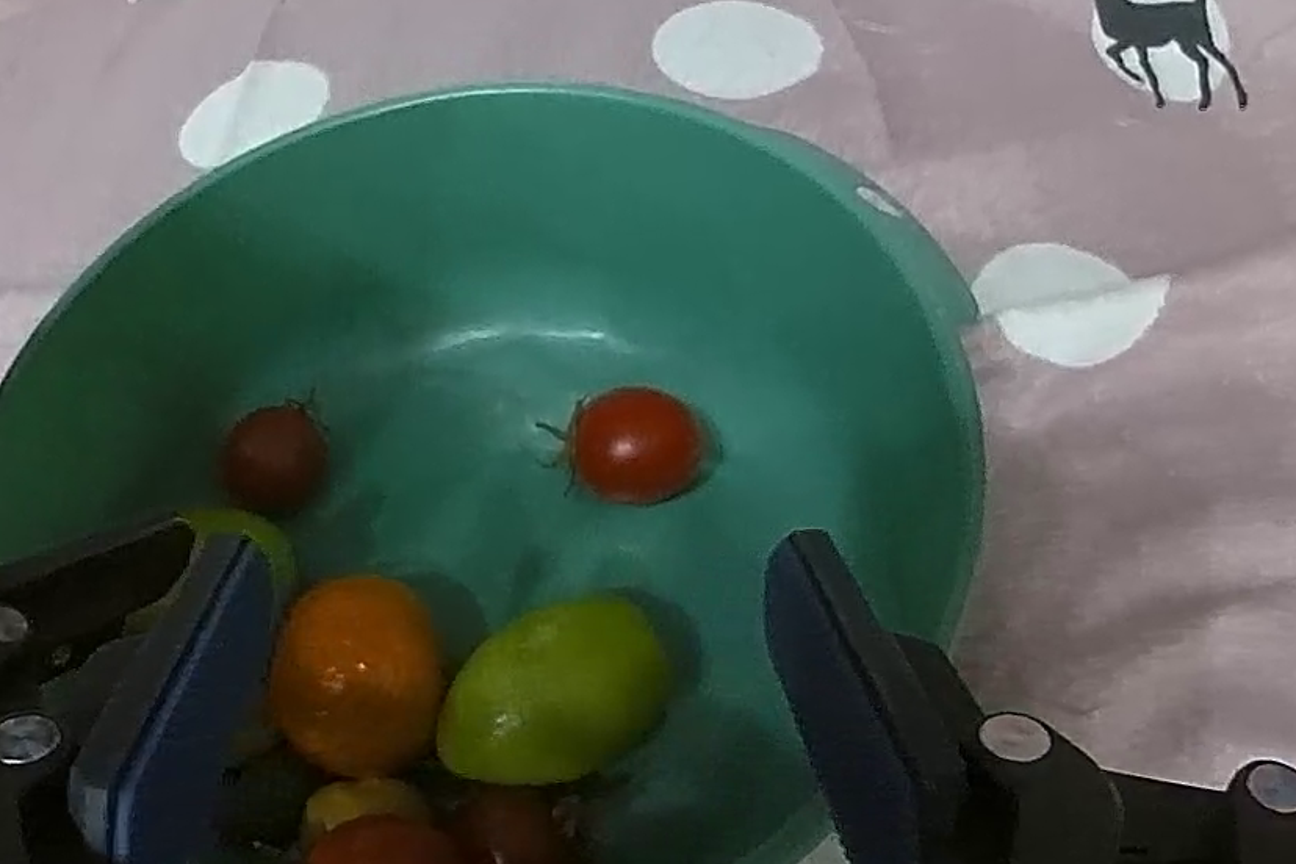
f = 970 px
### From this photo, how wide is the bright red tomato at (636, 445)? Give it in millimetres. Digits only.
36

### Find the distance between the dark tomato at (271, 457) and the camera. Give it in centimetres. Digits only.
25

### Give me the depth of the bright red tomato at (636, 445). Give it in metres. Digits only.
0.23

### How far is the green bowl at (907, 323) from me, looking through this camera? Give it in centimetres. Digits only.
18

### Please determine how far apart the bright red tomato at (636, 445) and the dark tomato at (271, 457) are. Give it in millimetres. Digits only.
94

